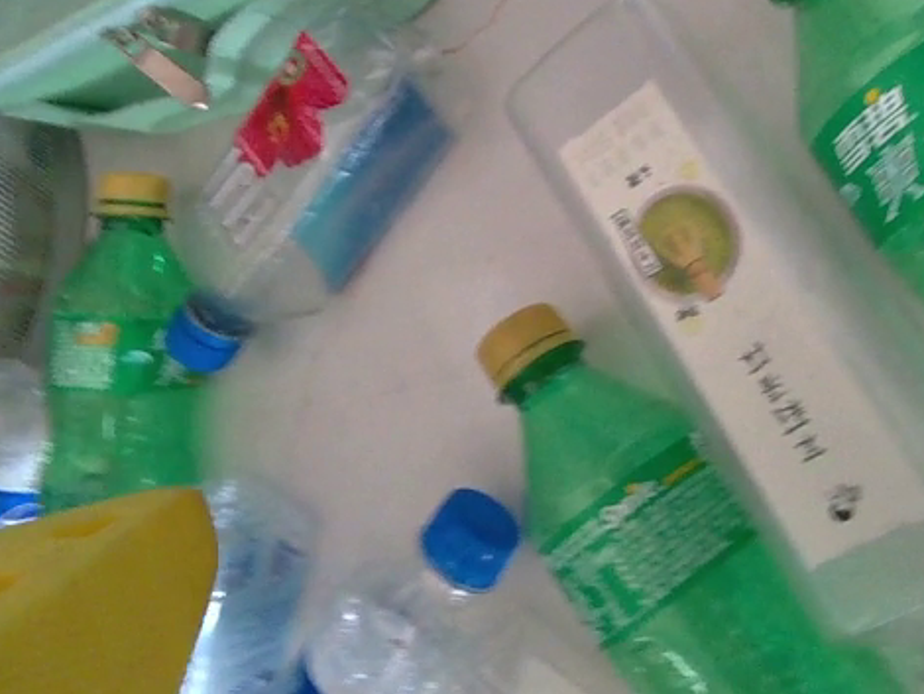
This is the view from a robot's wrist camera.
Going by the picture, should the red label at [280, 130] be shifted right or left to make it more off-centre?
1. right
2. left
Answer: 2.
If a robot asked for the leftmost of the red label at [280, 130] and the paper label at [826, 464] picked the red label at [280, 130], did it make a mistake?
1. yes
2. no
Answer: 2.
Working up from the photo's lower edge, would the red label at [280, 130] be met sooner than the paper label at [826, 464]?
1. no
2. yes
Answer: 1.
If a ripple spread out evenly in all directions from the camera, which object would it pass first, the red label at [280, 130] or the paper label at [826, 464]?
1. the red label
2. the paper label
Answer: 2.
